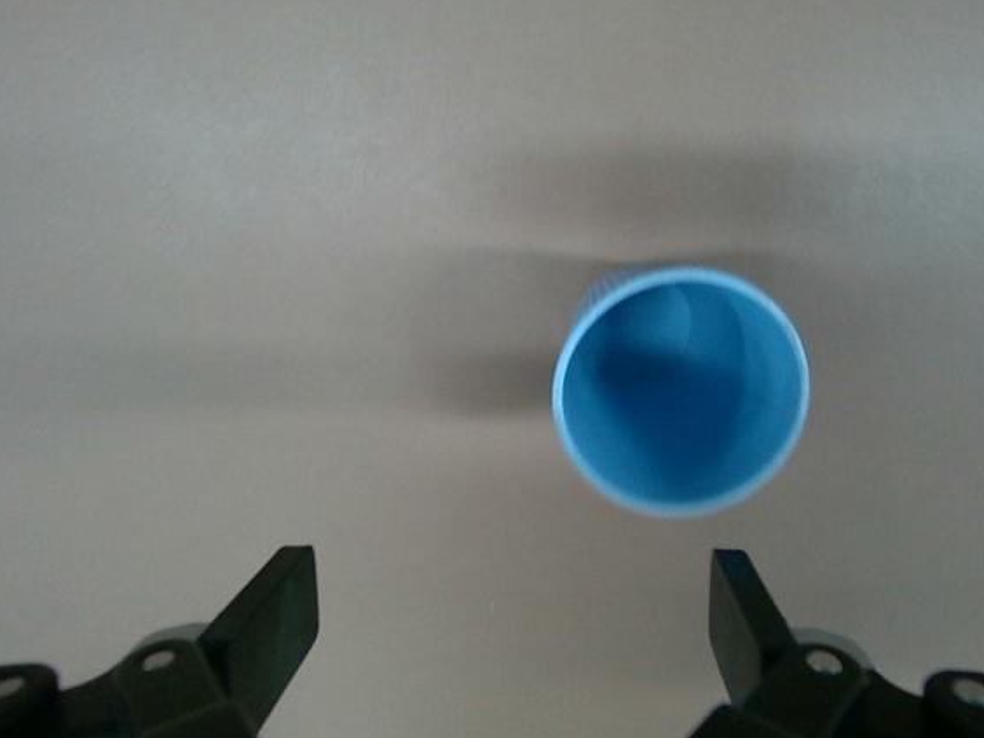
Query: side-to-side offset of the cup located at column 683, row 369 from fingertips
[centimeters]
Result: 6.9 cm to the right
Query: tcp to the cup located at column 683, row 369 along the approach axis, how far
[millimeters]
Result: 151 mm
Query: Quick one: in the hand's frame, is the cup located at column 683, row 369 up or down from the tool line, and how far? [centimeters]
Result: 3.3 cm up
